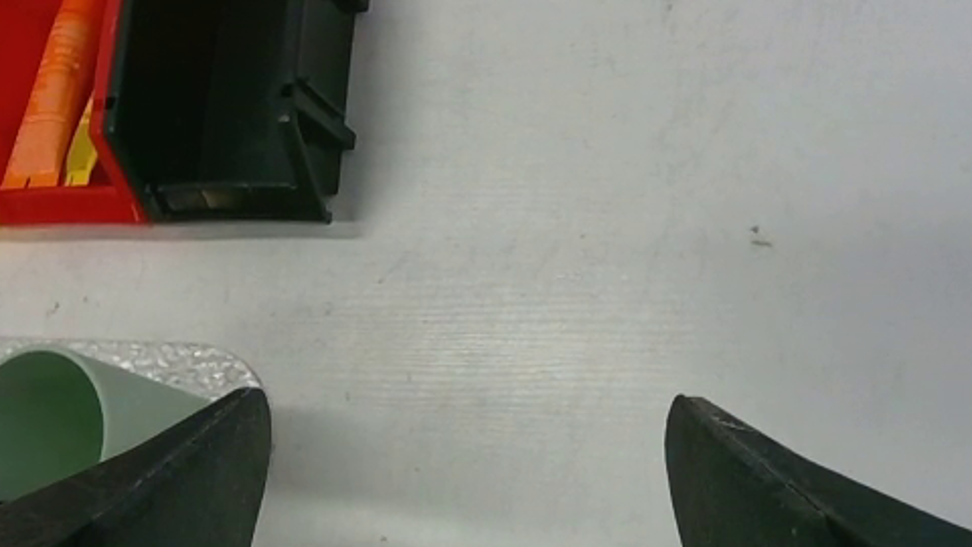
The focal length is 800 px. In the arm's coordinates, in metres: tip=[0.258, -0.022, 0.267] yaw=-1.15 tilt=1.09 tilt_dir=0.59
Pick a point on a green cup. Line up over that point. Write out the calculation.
Green cup: pixel (53, 412)
Spot straight below the gripper: (627, 451)
Offset right in the picture: about -0.275 m
Offset up in the picture: about 0.016 m
Picture right, in the arm's axes = (cos(yaw), sin(yaw)) = (cos(-1.15), sin(-1.15)) = (0.408, -0.913)
Picture up, in the arm's axes = (-sin(yaw), cos(yaw)) = (0.913, 0.408)
Move = offset right * picture right + offset up * picture up = -0.275 * (0.408, -0.913) + 0.016 * (0.913, 0.408) = (-0.098, 0.258) m
Goal = tip + move = (0.258, -0.022) + (-0.098, 0.258) = (0.160, 0.236) m
Distance to move = sqrt((-0.098)^2 + 0.258^2) = 0.276 m
Lined up already (within 0.02 m)? 0.276 >= 0.02, so no
